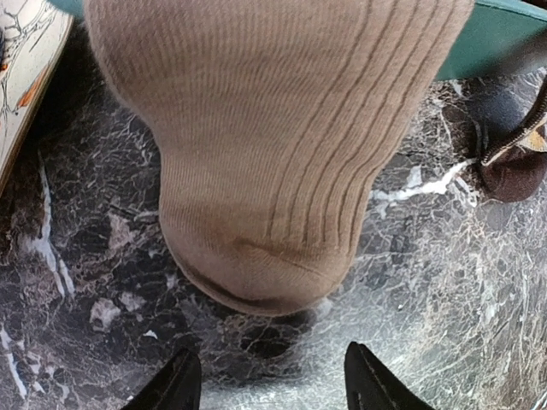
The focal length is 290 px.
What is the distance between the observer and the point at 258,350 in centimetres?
11.3

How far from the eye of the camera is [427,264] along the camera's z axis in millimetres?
127

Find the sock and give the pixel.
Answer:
(273, 145)

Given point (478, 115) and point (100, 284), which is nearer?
point (100, 284)

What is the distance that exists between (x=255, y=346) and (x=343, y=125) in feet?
0.301

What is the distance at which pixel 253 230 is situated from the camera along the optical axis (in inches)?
4.21

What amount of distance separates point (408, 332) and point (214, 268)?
97mm

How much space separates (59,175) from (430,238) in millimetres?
178

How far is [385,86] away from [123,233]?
0.108 meters

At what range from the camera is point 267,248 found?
0.108m

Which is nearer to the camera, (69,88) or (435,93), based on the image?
(69,88)

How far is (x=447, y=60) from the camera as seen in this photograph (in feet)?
0.335

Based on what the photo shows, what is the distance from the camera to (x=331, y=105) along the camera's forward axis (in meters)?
0.068

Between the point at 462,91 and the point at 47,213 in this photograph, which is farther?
the point at 462,91

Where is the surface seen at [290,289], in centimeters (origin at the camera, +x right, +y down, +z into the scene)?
(0.9, 3.2, 10.7)

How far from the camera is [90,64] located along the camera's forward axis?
11.7 centimetres

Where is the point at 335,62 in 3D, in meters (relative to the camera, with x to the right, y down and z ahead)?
(0.014, -0.029, 0.054)

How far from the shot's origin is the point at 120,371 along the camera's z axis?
10.4 centimetres
